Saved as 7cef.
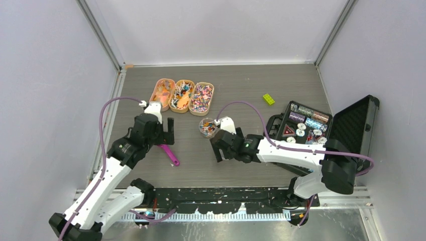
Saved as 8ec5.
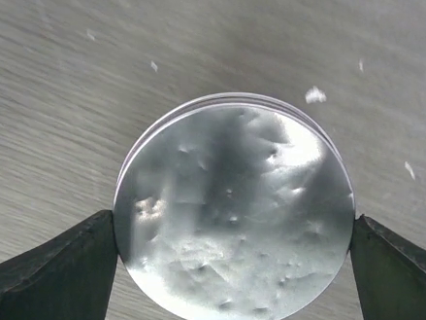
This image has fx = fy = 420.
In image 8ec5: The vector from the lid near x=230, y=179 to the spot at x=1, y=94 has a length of 5.9 in.
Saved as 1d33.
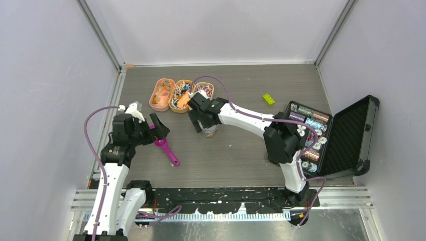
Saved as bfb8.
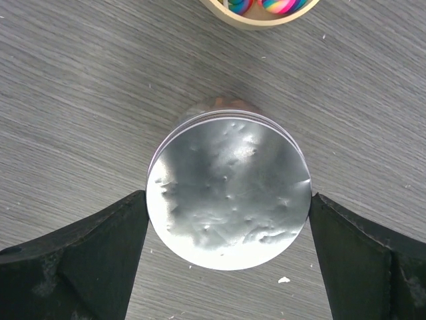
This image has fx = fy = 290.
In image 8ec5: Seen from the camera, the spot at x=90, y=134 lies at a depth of 8.8 in.
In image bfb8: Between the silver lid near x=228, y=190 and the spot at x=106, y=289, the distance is 2.5 in.
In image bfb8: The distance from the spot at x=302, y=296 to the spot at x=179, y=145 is 8.0 in.
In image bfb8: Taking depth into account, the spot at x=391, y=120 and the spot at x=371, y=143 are 0.8 in apart.
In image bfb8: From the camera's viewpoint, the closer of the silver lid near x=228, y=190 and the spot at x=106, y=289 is the spot at x=106, y=289.
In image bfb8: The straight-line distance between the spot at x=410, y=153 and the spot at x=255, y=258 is 6.3 in.
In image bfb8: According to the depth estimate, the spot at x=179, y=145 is 5.2 in from the camera.
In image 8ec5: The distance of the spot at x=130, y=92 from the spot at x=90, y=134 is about 1.2 in.
